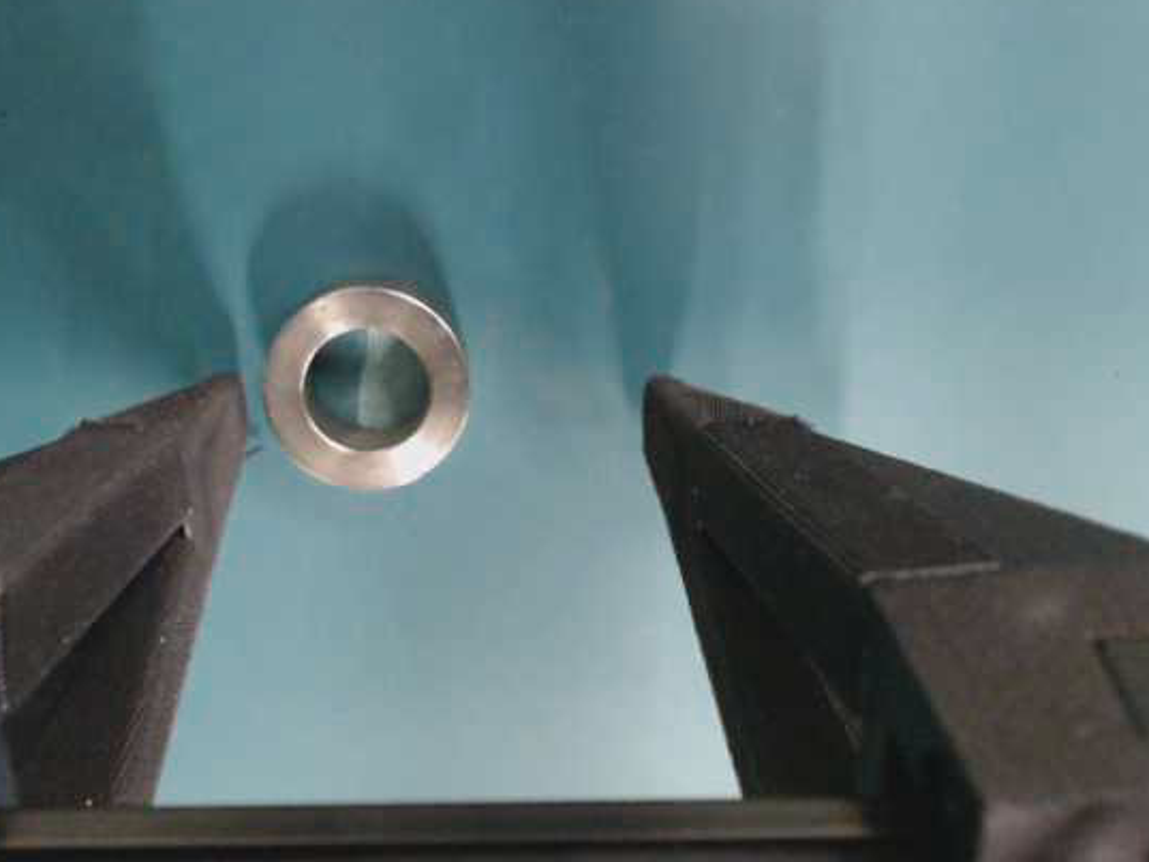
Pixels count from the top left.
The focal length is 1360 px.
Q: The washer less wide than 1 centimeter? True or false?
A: false
